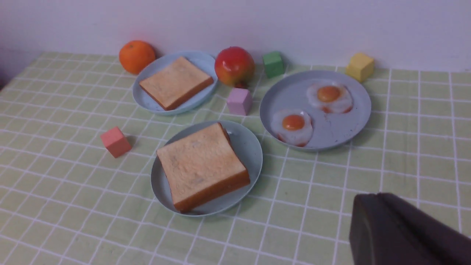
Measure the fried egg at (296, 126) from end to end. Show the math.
Actual size ≈ 7.4 cm
Opposite edges: (272, 120), (313, 131)
Apparent size = sqrt((313 - 272)^2 + (131 - 120)^2) = 42 px
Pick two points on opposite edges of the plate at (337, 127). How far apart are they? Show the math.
Actual size ≈ 18.5 cm
Opposite edges: (259, 110), (371, 110)
Apparent size = 371 - 259 = 112 px
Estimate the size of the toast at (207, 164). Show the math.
Actual size ≈ 11.0 cm
Opposite edges: (168, 182), (234, 152)
Apparent size = sqrt((234 - 168)^2 + (182 - 152)^2) = 72 px
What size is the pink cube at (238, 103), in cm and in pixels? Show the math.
Actual size ≈ 4.8 cm
Opposite edges: (237, 114), (240, 88)
Apparent size = sqrt((240 - 237)^2 + (114 - 88)^2) = 26 px
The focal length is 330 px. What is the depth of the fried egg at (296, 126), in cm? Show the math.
Depth = focal length * actual size / apparent size = 330 * 7.4 / 42 = 58.1 cm
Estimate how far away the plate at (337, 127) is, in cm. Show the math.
Depth = focal length * actual size / apparent size = 330 * 18.5 / 112 = 54.5 cm
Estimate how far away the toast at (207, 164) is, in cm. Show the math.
Depth = focal length * actual size / apparent size = 330 * 11.0 / 72 = 50.4 cm
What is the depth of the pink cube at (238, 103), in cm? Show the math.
Depth = focal length * actual size / apparent size = 330 * 4.8 / 26 = 60.9 cm
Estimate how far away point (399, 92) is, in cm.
57.3
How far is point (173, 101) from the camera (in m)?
0.659
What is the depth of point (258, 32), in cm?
65.4
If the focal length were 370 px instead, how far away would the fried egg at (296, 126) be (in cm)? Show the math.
Depth = focal length * actual size / apparent size = 370 * 7.4 / 42 = 65.2 cm
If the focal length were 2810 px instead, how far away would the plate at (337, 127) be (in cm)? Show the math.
Depth = focal length * actual size / apparent size = 2810 * 18.5 / 112 = 464.2 cm
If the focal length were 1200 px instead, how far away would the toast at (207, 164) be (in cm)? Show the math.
Depth = focal length * actual size / apparent size = 1200 * 11.0 / 72 = 183.3 cm
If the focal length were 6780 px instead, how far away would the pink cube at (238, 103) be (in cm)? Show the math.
Depth = focal length * actual size / apparent size = 6780 * 4.8 / 26 = 1251.7 cm
